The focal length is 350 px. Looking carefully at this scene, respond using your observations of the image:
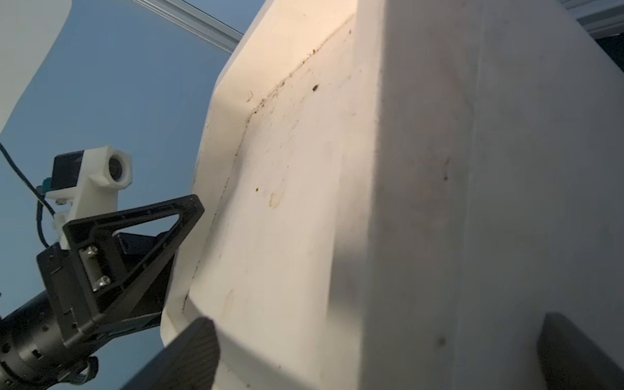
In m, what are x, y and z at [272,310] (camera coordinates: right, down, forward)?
(-0.018, 0.054, 0.192)

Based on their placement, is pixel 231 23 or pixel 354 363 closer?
pixel 354 363

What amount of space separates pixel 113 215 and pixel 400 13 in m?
0.248

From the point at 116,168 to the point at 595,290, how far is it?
1.086ft

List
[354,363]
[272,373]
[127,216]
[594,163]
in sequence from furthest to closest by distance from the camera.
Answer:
[127,216]
[272,373]
[594,163]
[354,363]

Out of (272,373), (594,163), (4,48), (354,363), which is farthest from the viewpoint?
(4,48)

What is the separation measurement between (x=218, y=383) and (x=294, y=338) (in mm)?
39

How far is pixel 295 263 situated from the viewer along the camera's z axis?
0.602 feet

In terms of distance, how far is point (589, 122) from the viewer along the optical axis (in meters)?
0.117

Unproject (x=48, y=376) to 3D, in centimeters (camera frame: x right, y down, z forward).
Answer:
(-18.0, 11.5, 29.3)

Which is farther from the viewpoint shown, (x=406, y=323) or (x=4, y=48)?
(x=4, y=48)

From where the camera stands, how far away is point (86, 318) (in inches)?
10.20

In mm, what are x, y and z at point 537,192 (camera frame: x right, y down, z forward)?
(68, -1, 97)

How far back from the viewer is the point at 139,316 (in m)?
0.297

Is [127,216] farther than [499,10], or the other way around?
[127,216]

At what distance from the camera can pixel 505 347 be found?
8.5 cm

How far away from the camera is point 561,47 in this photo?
0.377 feet

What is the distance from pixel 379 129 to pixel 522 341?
6.4 cm

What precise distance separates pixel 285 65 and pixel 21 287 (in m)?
0.611

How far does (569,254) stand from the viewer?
0.331 feet

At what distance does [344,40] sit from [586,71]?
0.405 feet

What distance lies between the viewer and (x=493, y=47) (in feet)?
0.315

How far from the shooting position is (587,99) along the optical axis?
119mm
